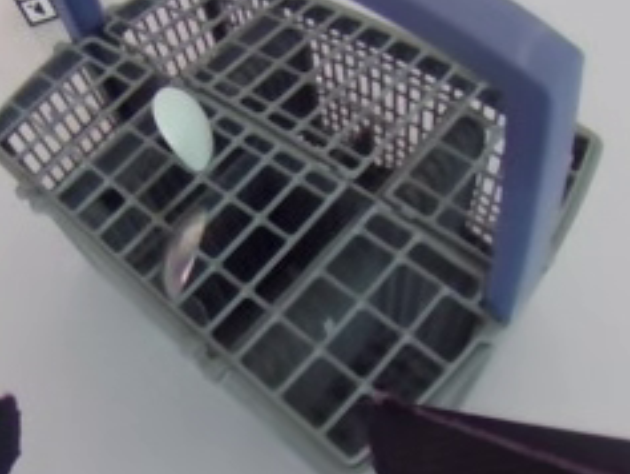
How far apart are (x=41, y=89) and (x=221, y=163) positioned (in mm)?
104

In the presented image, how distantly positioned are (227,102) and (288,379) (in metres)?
0.109

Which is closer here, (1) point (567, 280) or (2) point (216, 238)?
(2) point (216, 238)

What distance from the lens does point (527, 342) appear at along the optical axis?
0.953ft

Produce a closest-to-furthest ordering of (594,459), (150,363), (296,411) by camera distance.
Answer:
(594,459) → (296,411) → (150,363)

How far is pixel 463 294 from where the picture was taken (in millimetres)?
178

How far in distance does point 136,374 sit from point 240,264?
5.56 inches

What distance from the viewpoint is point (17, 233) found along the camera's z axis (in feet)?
1.167

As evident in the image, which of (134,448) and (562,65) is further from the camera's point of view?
(134,448)

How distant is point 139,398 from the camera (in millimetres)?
294

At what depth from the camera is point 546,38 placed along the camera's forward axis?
107mm

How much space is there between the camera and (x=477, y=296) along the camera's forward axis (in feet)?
0.576

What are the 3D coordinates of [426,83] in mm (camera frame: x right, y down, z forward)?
(44, -58, 226)

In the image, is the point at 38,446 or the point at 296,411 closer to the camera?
the point at 296,411

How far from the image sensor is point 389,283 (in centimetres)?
18.4

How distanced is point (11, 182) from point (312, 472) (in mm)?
279

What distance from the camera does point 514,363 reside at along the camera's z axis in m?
0.286

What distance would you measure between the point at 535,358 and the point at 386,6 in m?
0.223

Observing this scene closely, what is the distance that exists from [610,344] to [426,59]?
0.173m

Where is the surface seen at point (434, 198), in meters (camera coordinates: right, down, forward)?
(0.039, -0.013, 0.195)

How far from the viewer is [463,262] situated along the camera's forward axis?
18.2 centimetres

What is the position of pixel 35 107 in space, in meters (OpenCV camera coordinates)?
(-0.122, -0.059, 0.244)

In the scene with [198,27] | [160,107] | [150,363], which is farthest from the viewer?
[150,363]
